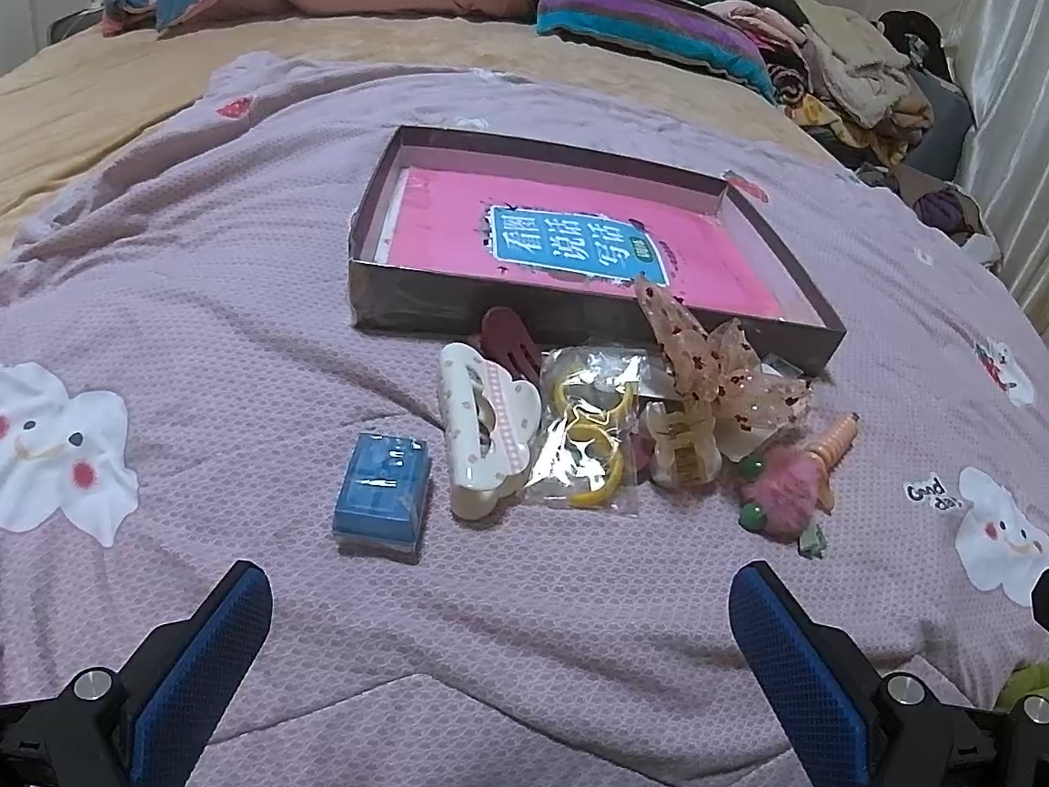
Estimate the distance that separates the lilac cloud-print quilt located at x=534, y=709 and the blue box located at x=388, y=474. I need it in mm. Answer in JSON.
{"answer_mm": 103}
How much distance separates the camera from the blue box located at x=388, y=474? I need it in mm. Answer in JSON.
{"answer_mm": 211}
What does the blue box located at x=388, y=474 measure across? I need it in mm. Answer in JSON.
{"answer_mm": 32}
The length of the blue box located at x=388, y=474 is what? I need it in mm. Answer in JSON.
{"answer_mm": 45}
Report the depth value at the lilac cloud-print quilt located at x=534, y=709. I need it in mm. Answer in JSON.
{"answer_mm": 176}
